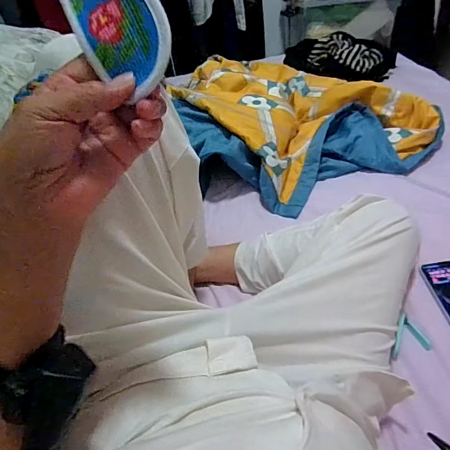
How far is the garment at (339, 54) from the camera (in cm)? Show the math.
Edges: (287, 48), (394, 67)
Physical size ≈ 37.9 cm
Size in pixels = √((394 − 287)² + (67 − 48)²) = 109 px
Focal length ≈ 370 px
Depth = focal length × physical size / size in pixels = 370 × 37.9 / 109 = 128.7 cm
